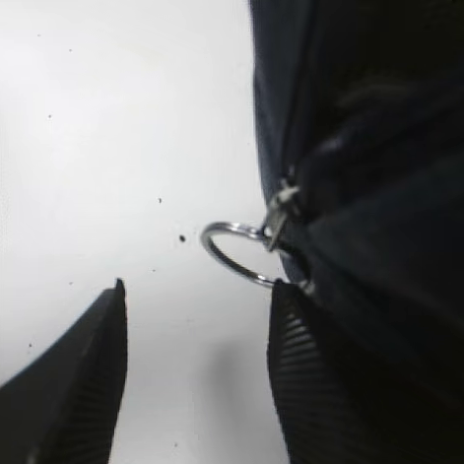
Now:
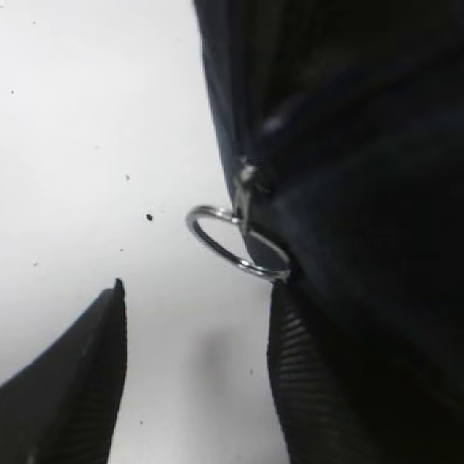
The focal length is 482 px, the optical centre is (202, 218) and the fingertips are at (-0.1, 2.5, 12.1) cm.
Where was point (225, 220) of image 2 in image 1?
[241, 235]
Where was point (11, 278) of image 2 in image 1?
[46, 296]
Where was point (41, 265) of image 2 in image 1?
[75, 284]
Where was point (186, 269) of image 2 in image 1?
[214, 288]
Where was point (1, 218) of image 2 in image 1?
[36, 236]
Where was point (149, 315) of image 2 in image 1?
[169, 331]
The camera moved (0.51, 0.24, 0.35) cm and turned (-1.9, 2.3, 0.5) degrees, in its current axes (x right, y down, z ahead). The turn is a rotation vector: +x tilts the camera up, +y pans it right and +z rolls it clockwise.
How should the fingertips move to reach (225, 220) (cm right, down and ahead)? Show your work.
In image 1: (241, 235)
Lens distortion: small
Corrected for the turn = (241, 235) rotated by (1.9, -2.3, -0.5) degrees = (222, 219)
Parallax in x = 222 − 225 = -3 px, too small to triangulate
Depth by eye ≈ 19.7 cm
Right of the camera = (x − centre x) × depth / focal length = (225 − 202) × 19.7 / 482 = 0.9 cm
Down from the camera = (y − centre y) × depth / focal length = (220 − 218) × 19.7 / 482 = 0.1 cm
From the fingertips = (right, down, depth) − fingertips = (0.9, 0.1, 19.7) − (-0.1, 2.5, 12.1) = (1.0, -2.4, 7.6) cm
If I closed now, would that point be between the fingertips? no
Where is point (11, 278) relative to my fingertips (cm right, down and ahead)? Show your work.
In image 1: (46, 296)
Lens distortion: small
Corrected for the turn = (46, 296) rotated by (1.9, -2.3, -0.5) degrees = (26, 282)
Parallax in x = 26 − 11 = 15 px
Pixels from centre = 26 − 202 = -176 px
Depth = (focal length × move right − pixels from centre × move ahead) / parallax = (482 × 0.51 − (-176) × 0.35) / 15 = (245.82 − (-61.6)) / 15 = 307.42 / 15 = 20.5 cm
Right of the camera = (x − centre x) × depth / focal length = (11 − 202) × 20.5 / 482 = -8.1 cm
Down from the camera = (y − centre y) × depth / focal length = (278 − 218) × 20.5 / 482 = 2.6 cm
From the fingertips = (right, down, depth) − fingertips = (-8.1, 2.6, 20.5) − (-0.1, 2.5, 12.1) = (-8.0, 0.1, 8.4) cm
If I closed now, would that point be between the fingertips? no
